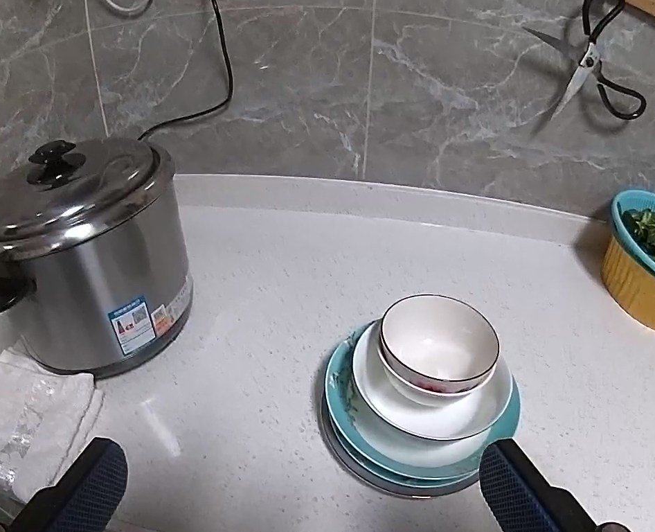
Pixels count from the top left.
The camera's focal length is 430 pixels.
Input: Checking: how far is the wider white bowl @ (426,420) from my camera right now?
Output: I'd say 37.1 cm.
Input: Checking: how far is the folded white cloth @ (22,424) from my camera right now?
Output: I'd say 37.8 cm.
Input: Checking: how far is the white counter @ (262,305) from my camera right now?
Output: I'd say 56.3 cm.
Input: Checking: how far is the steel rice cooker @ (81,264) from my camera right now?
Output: I'd say 37.1 cm.
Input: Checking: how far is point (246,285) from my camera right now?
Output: I'd say 59.5 cm.
